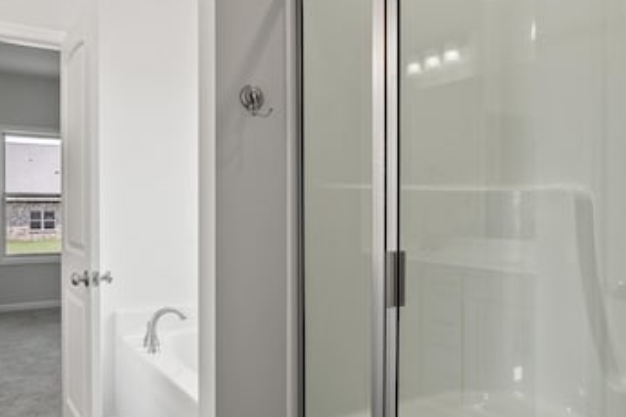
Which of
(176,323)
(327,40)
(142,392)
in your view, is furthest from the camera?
(176,323)

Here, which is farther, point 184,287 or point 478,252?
point 184,287

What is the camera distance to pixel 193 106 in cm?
330

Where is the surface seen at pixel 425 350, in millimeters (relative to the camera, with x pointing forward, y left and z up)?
(1203, -233, -296)

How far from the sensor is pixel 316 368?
59.3 inches

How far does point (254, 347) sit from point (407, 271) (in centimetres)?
52

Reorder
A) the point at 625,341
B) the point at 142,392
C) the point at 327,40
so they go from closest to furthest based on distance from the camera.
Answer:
the point at 625,341, the point at 327,40, the point at 142,392

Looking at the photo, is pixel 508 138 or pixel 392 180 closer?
pixel 508 138

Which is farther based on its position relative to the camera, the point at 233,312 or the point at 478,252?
the point at 233,312

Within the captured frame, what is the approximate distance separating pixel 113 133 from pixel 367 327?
220cm

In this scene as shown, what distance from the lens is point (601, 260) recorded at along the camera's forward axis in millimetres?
909

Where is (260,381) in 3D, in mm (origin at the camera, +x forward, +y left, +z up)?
(1548, 143, -467)

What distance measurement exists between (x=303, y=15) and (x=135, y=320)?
6.97 feet

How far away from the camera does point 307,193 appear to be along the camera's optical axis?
153 centimetres

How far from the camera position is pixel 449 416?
1154 millimetres

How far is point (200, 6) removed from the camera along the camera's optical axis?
152 centimetres

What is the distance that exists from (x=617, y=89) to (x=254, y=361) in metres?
1.08

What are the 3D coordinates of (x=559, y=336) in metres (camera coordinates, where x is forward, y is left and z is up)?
(0.97, -0.41, -0.21)

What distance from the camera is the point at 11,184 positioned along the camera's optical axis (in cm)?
669

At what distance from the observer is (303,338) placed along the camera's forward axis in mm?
1552

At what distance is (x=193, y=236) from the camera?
3311 millimetres

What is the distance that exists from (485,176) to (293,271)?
0.66m

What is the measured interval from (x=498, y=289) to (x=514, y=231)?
0.12 m
